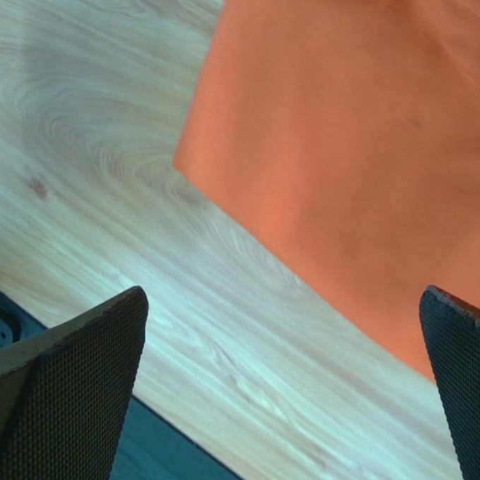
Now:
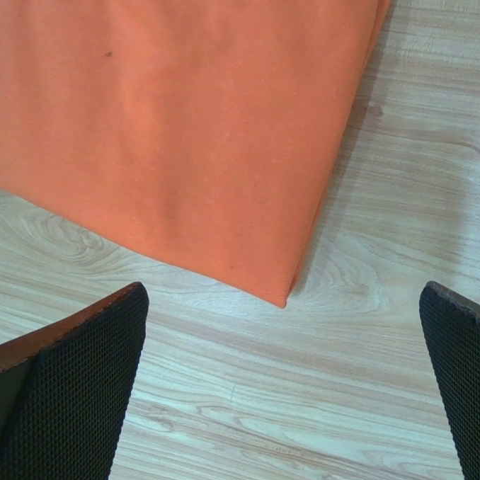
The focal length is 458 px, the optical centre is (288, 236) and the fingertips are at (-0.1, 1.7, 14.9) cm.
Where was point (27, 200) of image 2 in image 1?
[248, 231]
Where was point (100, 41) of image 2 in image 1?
[412, 106]
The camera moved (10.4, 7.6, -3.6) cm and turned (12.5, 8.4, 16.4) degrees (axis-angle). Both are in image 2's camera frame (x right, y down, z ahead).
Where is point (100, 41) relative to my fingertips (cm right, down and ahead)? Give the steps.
In image 1: (412, 106)
Lens distortion: small
With the camera's turn undone = (412, 106) rotated by (-12.5, -8.4, -16.4) degrees = (314, 192)
Shift in x = 314 - 100 = 214 px
Pixels from centre = 314 - 288 = 26 px
Depth = (focal length * move right - pixels from centre * move ahead) / shift = (458 * 10.4 - 26 * (-3.6)) / 214 = (4763.2 - (-93.6)) / 214 = 4856.8 / 214 = 22.7 cm
Right of the camera: about -9.4 cm
Down from the camera: about -9.8 cm
Offset = (right, down, depth) - fingertips = (-9.4, -9.8, 22.7) - (-0.1, 1.7, 14.9) = (-9.3, -11.5, 7.8) cm
Between the fingers? no
